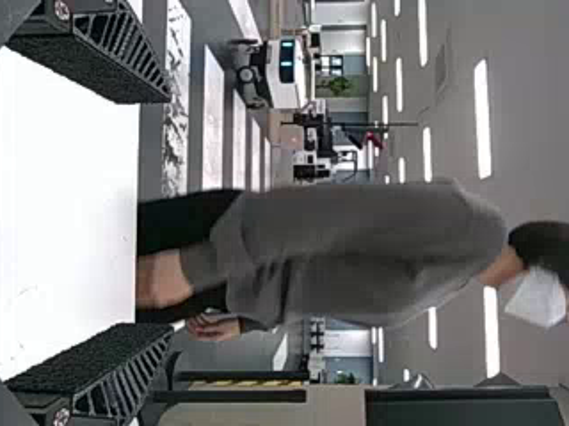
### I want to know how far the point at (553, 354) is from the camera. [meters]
2.695 meters.

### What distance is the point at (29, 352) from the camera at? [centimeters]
40.1 centimeters.

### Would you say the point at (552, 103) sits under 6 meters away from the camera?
Yep.

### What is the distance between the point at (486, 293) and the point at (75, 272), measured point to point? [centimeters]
424.3 centimeters.

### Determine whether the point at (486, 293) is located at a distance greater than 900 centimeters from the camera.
Nope.

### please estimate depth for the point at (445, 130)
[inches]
212.6 inches.

